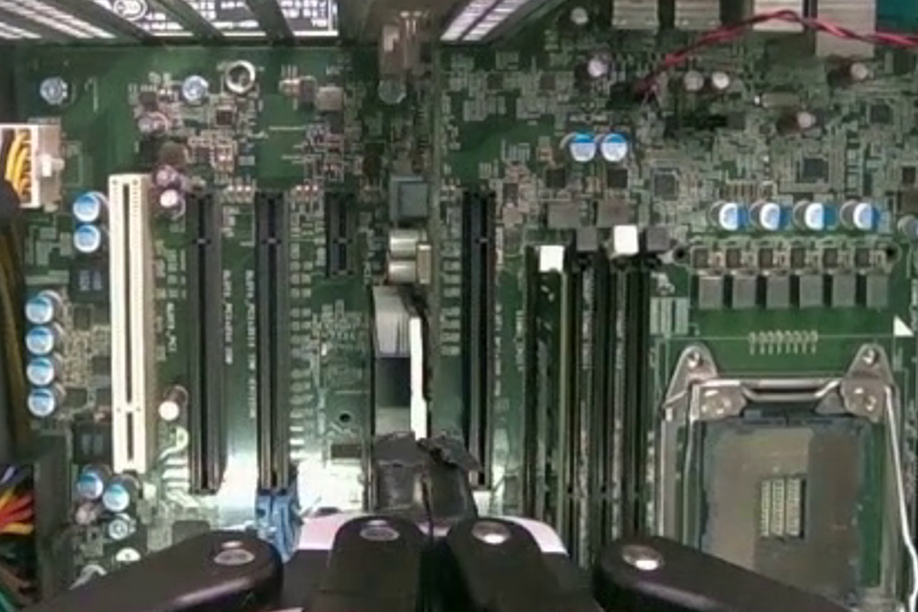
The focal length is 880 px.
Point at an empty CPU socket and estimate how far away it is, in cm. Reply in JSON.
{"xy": [782, 481], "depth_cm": 27.0}
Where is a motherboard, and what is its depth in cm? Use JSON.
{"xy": [316, 121], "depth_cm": 26.3}
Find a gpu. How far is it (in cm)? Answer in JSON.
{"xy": [400, 338], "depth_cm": 26.1}
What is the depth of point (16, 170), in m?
0.233
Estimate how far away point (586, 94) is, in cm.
26.5
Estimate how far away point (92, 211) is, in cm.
25.7
